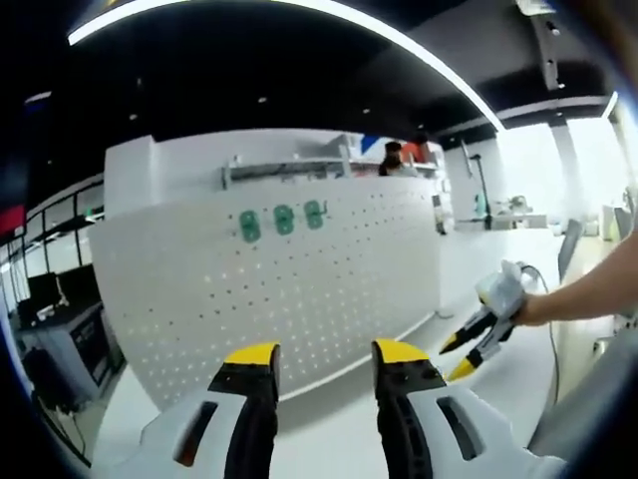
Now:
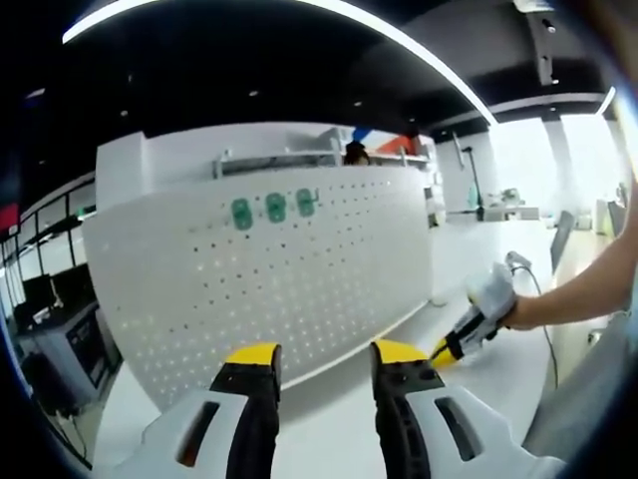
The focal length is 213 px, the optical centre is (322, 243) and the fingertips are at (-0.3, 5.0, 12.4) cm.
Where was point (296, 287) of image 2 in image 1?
[303, 300]
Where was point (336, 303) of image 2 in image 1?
[343, 316]
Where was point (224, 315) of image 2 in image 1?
[230, 326]
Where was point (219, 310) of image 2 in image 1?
[225, 321]
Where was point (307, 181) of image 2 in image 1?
[315, 192]
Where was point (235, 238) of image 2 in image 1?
[243, 249]
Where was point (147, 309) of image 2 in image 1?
[153, 317]
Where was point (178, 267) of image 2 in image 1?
[185, 278]
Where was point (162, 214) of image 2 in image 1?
[170, 224]
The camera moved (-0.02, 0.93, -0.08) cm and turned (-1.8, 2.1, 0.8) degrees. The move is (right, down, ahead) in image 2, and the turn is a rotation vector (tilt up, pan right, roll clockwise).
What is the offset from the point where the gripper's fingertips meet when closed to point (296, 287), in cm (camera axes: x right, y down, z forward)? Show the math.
Same point in image 1: (303, 300)
Lens distortion: small
With the camera's turn undone = (303, 300) rotated by (1.8, -2.1, -0.8) degrees = (296, 293)
Disparity in y = 293 - 287 = 6 px, too small to triangulate
Depth ~ 33.4 cm
Right of the camera ~ -4.1 cm
Down from the camera ~ 7.1 cm
Offset = (right, down, depth) - fingertips = (-4.1, 7.1, 33.4) - (-0.3, 5.0, 12.4) = (-3.8, 2.1, 21.0) cm
Between the fingers? no
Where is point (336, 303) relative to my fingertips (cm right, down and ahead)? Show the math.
Same point in image 1: (343, 316)
Lens distortion: small
With the camera's turn undone = (343, 316) rotated by (1.8, -2.1, -0.8) degrees = (336, 308)
Disparity in y = 308 - 303 = 5 px, too small to triangulate
Depth ~ 37.5 cm
Right of the camera ~ 2.6 cm
Down from the camera ~ 10.9 cm
Offset = (right, down, depth) - fingertips = (2.6, 10.9, 37.5) - (-0.3, 5.0, 12.4) = (2.9, 5.9, 25.1) cm
Between the fingers? no
